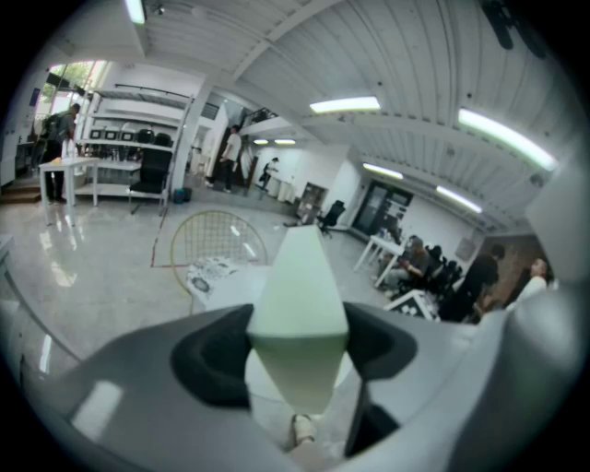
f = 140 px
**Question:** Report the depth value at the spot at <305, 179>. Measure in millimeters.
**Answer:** Its depth is about 4386 mm.

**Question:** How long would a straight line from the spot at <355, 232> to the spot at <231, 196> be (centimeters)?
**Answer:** My estimate is 465.6 cm.

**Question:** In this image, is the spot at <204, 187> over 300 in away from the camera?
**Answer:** no

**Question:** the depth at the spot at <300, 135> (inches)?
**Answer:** I'd say 165.4 in.

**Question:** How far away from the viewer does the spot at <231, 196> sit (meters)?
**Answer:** Depth: 3.211 m.

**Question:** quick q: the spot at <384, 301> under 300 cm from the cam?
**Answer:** yes

